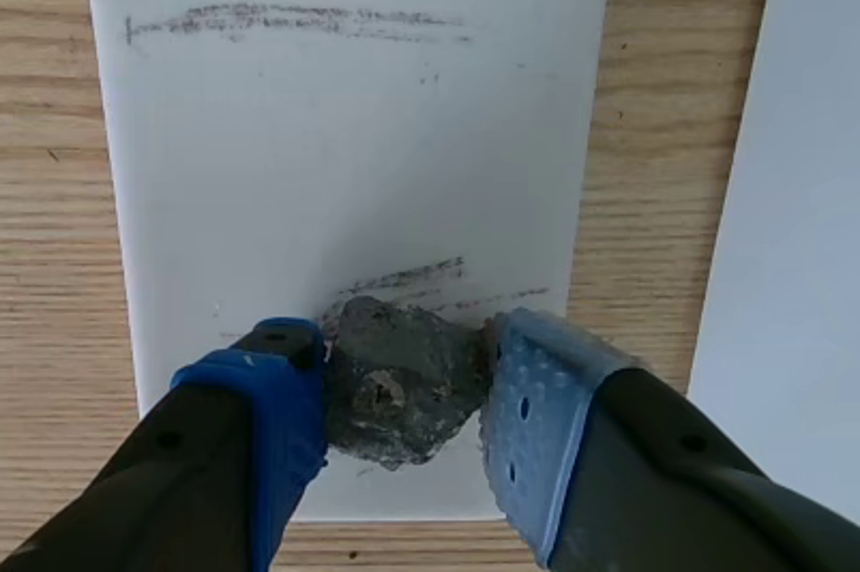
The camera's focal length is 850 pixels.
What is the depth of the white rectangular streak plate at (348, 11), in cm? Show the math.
Real span ≈ 6.0 cm
Opposite edges: (106, 114), (588, 114)
Span in the image = 588 - 106 = 482 px
Distance = focal length * real span / span in the image = 850 * 6.0 / 482 = 10.6 cm
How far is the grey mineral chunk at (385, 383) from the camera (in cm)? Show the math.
Real span ≈ 2.4 cm
Opposite edges: (328, 368), (477, 408)
Span in the image = sqrt((477 - 328)^2 + (408 - 368)^2) = 154 px
Distance = focal length * real span / span in the image = 850 * 2.4 / 154 = 13.2 cm
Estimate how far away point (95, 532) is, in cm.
8.2
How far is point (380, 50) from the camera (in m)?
0.100
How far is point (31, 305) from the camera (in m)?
0.131
